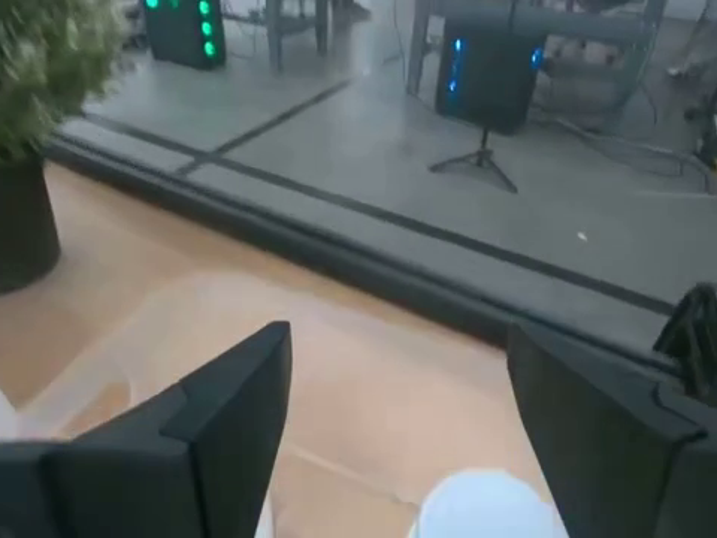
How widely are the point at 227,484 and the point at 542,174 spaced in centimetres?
239.5

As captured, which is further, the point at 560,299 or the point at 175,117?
the point at 175,117

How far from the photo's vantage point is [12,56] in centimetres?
18.2

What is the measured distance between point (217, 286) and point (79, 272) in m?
0.085

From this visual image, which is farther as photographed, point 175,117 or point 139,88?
point 139,88

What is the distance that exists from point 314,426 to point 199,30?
10.648 feet

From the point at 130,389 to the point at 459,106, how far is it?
2.712 m

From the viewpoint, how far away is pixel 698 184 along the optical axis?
87.89 inches

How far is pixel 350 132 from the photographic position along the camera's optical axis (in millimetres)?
2513

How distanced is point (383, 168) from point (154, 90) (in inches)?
61.51

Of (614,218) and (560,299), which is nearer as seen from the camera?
(560,299)

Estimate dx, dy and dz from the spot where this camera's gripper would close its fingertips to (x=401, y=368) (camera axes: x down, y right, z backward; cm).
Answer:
(3.2, 1.1, -14.0)

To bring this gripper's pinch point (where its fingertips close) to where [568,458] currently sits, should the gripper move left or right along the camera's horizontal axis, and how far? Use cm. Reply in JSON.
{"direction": "right", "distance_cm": 2.5}

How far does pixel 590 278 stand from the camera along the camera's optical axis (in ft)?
5.485

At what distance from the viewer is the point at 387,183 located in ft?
6.977

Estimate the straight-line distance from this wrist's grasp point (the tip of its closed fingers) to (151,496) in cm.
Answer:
6.9

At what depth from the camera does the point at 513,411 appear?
0.231 meters

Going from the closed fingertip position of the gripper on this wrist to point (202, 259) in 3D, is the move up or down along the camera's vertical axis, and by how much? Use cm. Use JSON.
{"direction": "up", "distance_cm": 2.5}

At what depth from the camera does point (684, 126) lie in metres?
2.716

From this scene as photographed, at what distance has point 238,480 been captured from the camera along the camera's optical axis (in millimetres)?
72

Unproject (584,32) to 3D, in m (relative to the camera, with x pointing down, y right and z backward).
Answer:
(-1.209, 1.157, -2.453)

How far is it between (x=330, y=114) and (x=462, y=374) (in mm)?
2595

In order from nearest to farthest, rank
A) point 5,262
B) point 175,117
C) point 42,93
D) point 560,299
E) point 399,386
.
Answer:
point 42,93 < point 399,386 < point 5,262 < point 560,299 < point 175,117

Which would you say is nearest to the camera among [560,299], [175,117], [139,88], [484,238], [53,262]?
[53,262]

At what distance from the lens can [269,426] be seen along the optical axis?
0.282 ft

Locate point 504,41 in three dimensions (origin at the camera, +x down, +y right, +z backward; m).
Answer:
(-1.159, 0.742, -2.454)

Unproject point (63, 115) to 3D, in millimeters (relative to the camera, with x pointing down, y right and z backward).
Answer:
(-67, -128, -211)
